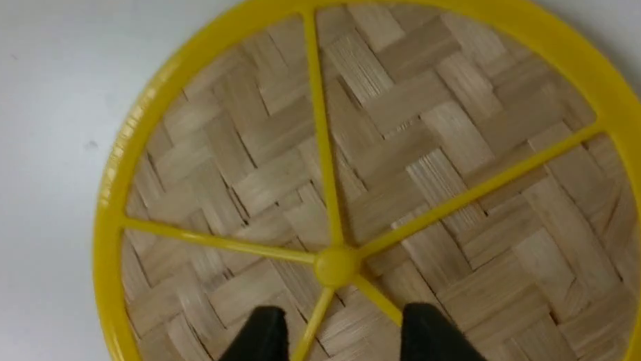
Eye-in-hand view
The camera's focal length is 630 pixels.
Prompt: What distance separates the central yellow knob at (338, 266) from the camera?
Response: 21.2 cm

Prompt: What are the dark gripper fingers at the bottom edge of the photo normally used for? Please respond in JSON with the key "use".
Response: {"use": "grasping and holding objects"}

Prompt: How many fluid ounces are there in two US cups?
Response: There are 16 US fluid ounces in two US cups.

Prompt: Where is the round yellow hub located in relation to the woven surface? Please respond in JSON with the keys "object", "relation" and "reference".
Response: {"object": "round yellow hub", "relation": "on", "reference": "woven surface"}

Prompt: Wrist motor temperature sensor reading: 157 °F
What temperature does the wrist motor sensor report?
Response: 157 °F

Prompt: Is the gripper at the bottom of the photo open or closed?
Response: Open

